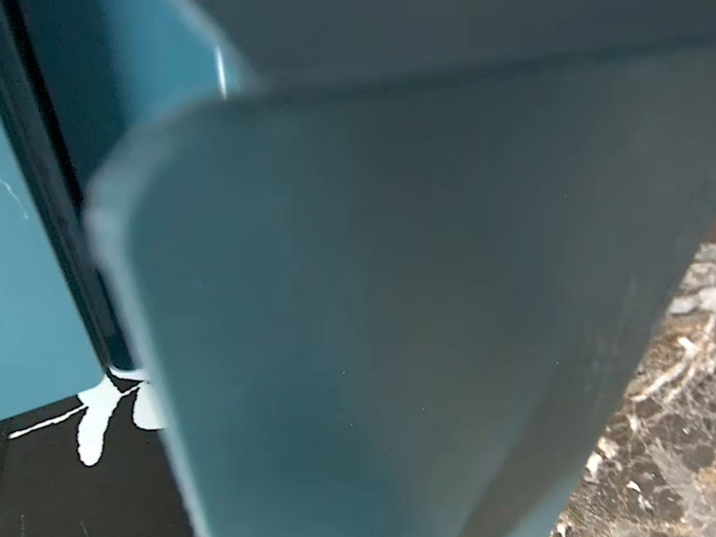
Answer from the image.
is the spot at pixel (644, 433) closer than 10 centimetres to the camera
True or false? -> False.
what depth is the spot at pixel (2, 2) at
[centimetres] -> About 17.0 centimetres.
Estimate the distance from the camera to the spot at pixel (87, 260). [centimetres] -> About 21.8 centimetres.
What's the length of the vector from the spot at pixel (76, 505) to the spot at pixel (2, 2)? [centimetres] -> About 61.2 centimetres.
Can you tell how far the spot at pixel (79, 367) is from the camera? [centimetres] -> About 23.5 centimetres.
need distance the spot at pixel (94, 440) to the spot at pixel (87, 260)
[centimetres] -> About 54.8 centimetres.
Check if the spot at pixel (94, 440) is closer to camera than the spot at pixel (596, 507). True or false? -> False.
